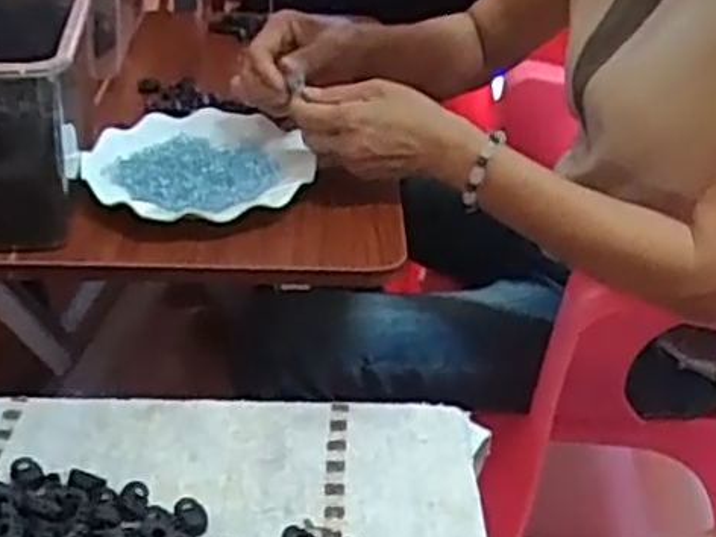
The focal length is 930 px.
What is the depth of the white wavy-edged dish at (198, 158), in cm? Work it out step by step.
Edge pixels: (79, 164), (317, 170)
Physical size ≈ 19.4 cm
Size in pixels = sqrt((317 - 79)^2 + (170 - 164)^2) = 238 px
Depth = focal length * physical size / size in pixels = 930 * 19.4 / 238 = 75.8 cm
